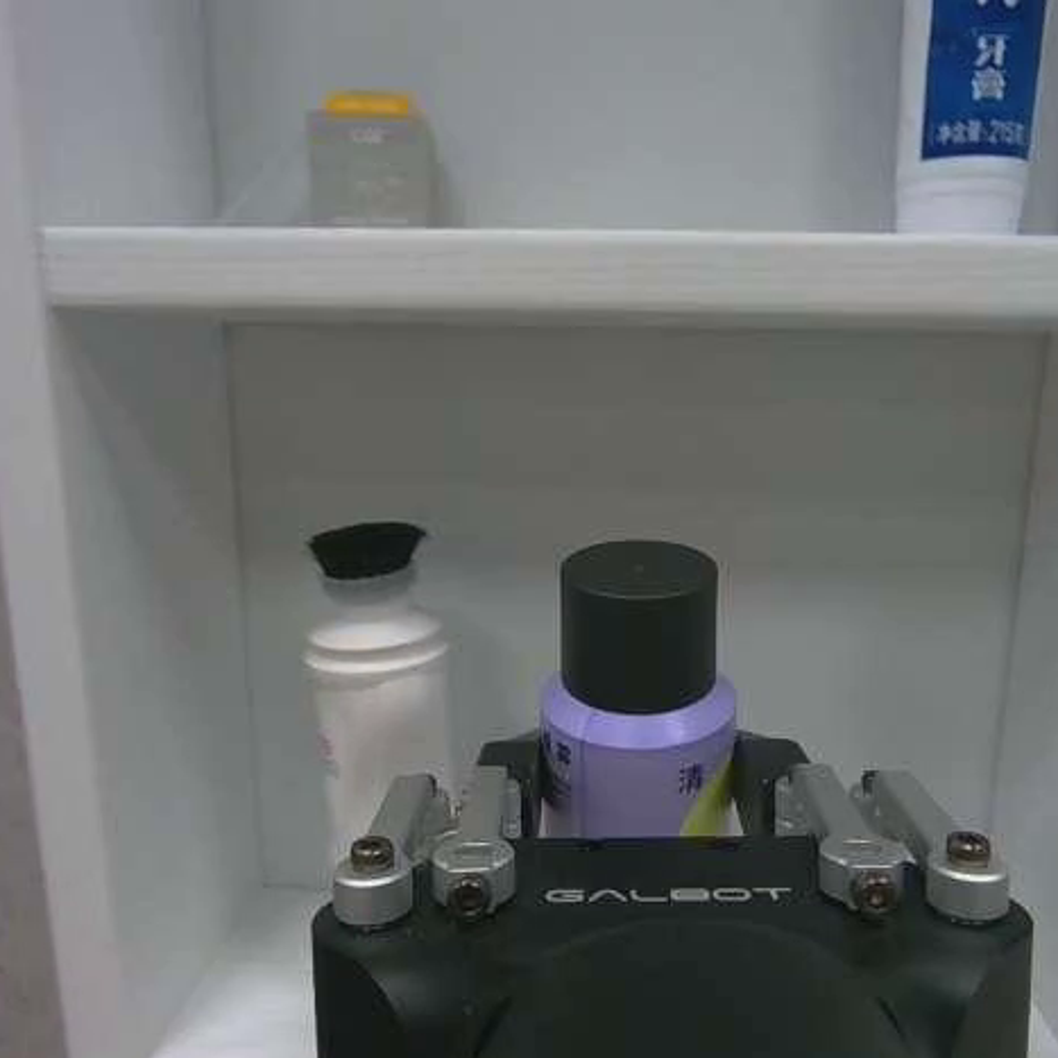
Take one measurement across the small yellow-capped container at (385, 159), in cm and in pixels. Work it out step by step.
True size ≈ 3.6 cm
Endpoints: (309, 159), (438, 159)
Size in the image = 438 - 309 = 129 px
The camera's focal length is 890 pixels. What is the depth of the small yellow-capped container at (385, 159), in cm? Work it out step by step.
Distance from the camera = focal length · true size / size in the image = 890 · 3.6 / 129 = 24.8 cm
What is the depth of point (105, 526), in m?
0.224
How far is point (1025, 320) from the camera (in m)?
0.197
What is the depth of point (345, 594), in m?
0.238
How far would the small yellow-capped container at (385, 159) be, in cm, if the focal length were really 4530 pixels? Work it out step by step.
Distance from the camera = focal length · true size / size in the image = 4530 · 3.6 / 129 = 126.4 cm
